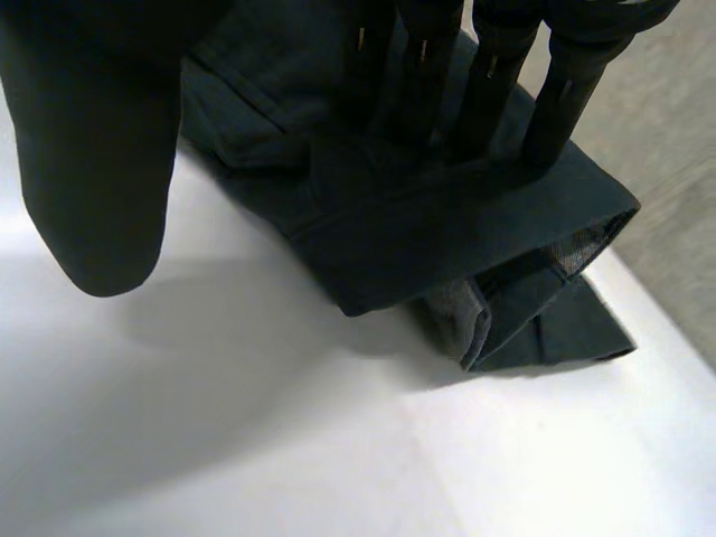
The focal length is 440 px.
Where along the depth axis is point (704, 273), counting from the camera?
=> Approximately 21.5 inches
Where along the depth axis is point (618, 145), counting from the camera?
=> Approximately 23.9 inches
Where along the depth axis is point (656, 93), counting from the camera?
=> Approximately 22.4 inches
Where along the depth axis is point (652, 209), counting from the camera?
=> Approximately 22.9 inches
